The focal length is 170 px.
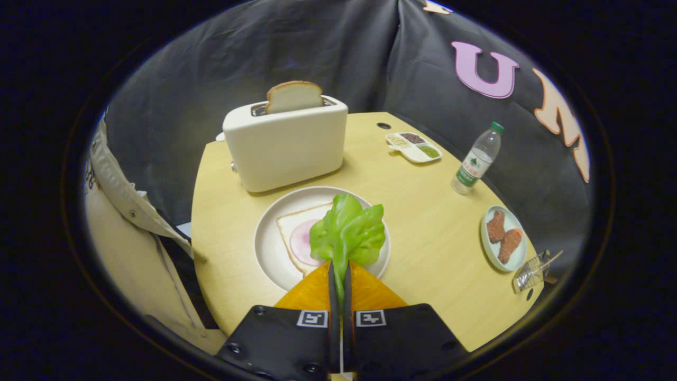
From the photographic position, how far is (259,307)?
6.4 cm

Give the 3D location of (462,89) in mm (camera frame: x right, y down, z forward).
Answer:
(449, -464, 402)

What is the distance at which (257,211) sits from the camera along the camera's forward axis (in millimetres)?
294

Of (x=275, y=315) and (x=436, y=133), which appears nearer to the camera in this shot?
(x=275, y=315)

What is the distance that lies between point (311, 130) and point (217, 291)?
340mm

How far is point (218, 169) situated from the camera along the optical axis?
355mm

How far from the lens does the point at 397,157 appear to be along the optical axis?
0.449 m

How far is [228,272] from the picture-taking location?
0.208 metres

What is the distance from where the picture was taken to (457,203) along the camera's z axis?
1.168ft

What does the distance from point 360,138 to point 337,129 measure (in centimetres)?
23.4

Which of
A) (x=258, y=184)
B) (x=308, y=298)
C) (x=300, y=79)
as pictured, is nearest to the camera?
(x=308, y=298)

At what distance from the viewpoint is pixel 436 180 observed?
0.403 m

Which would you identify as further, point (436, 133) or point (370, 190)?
point (436, 133)

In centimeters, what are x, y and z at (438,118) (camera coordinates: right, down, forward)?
(39.6, -37.3, 56.8)

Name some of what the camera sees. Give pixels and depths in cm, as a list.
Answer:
- slice [294,96]: 20.8 cm
- bread [291,223]: 25.2 cm
- plate [265,243]: 23.6 cm
- bench [423,223]: 31.6 cm
- greens [349,230]: 14.8 cm
- small tray [414,146]: 47.0 cm

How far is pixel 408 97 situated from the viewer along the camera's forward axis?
62.3 cm

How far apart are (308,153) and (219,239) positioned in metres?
0.240

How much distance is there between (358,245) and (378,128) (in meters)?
0.538
